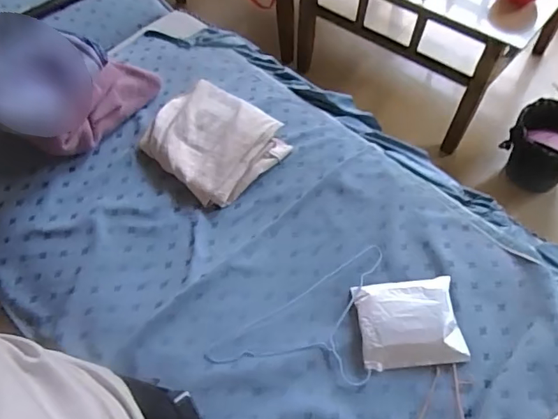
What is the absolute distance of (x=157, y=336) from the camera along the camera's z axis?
0.982 metres

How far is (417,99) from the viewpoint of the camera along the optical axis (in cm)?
200.0

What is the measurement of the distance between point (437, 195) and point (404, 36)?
1.284 metres

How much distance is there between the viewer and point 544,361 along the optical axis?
33.43 inches

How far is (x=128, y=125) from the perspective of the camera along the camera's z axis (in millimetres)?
1289

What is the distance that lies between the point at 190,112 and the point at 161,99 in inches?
5.69

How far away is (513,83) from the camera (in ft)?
6.765

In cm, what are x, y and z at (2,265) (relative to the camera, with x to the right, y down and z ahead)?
(-60.8, 12.2, 108.3)

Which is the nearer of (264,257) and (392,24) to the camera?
(264,257)

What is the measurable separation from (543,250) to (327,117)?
0.597 m

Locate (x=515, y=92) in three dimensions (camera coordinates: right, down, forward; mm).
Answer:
(986, -486, 2039)

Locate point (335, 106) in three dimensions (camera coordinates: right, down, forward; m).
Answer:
(0.150, -0.276, 1.314)

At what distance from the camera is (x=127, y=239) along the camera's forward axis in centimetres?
110.9

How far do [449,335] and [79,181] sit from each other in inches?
35.28

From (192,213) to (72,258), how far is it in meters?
0.277

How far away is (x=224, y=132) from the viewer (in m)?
1.191

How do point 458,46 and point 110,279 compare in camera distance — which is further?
point 458,46

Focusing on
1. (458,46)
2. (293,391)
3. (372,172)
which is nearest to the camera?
(293,391)

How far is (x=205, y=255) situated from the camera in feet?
3.477

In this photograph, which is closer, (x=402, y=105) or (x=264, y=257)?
(x=264, y=257)

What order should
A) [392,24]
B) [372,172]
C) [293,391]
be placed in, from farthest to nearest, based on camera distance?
[392,24]
[372,172]
[293,391]

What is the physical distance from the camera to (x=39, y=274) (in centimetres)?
106.3

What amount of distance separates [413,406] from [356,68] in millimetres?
1556
